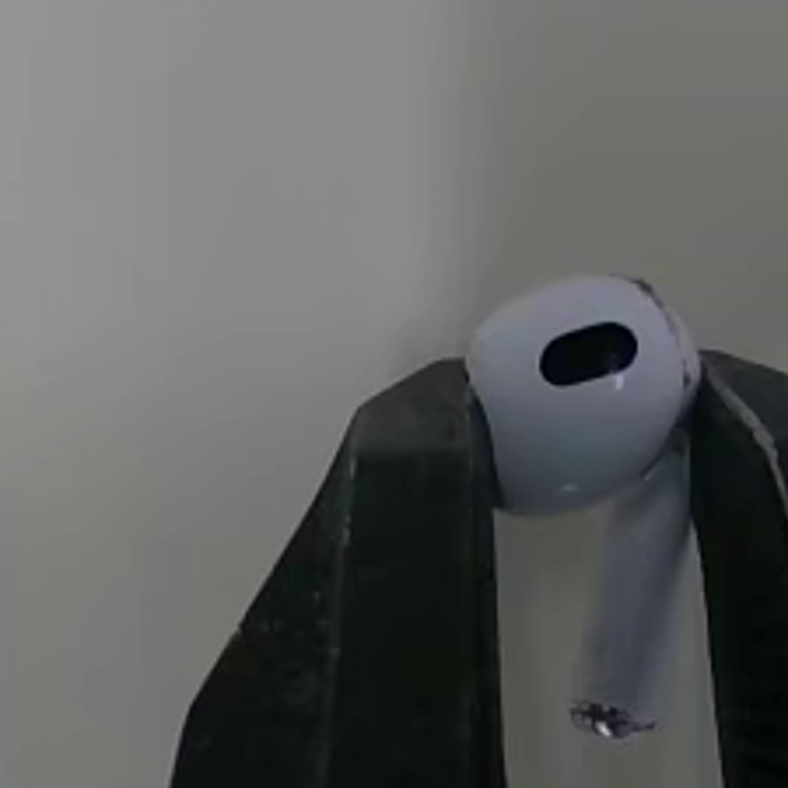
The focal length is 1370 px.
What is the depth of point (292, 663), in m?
0.07
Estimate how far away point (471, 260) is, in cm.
10.4
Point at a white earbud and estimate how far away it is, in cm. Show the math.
Location: (583, 369)
Edges: (562, 281), (661, 668)
Span in the image = sqrt((661 - 562)^2 + (668 - 281)^2) = 399 px
Actual span ≈ 2.9 cm
Distance from the camera = focal length * actual span / span in the image = 1370 * 2.9 / 399 = 10.0 cm
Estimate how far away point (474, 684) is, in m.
0.07
